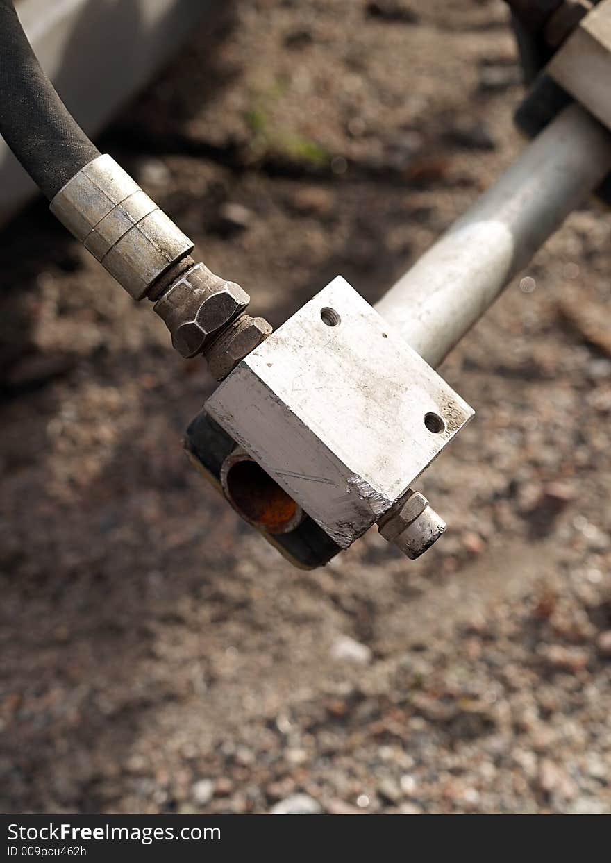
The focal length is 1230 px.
(1) From the camera, how far is the small stone at pixel (297, 805)? A rough figure will do. Reply in plain English.
Solution: Roughly 0.53 metres from the viewpoint.
(2) Could you figure out which of the drilled hole in metal at pixel (260, 498) and the surface at (341, 658) is farther away? Reply in plain English.
Solution: Farther: the surface at (341, 658)
(3) Determine whether the surface at (85, 443) or the surface at (281, 512) is closer to the camera. Reply in plain English.
Solution: The surface at (281, 512), it seems.
(4) Guess how far the hex nut at pixel (199, 308) is from the lens. A rough figure will do. Reply in plain English.
Solution: It's 0.37 metres away.
